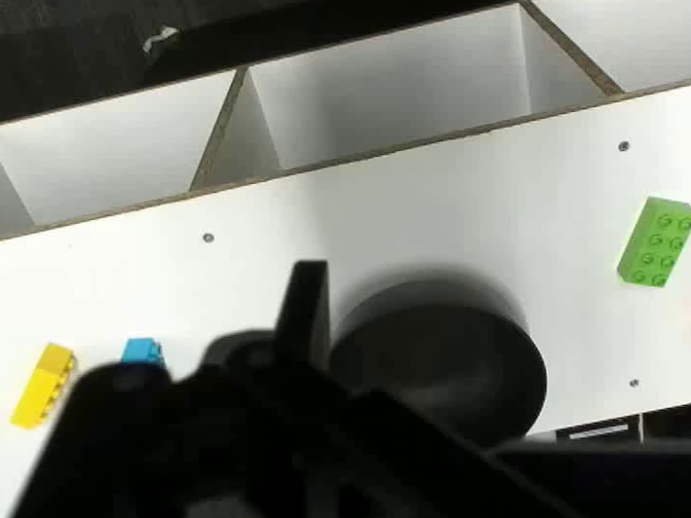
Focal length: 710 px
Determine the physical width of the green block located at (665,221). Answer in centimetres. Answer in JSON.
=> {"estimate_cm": 3.7}
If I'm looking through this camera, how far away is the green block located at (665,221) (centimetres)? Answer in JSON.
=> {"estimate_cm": 51.7}
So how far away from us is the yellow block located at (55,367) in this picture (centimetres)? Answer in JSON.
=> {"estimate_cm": 53.6}
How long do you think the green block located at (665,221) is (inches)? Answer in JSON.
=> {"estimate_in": 2.7}
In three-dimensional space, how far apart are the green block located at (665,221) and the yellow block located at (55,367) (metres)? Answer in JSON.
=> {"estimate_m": 0.463}
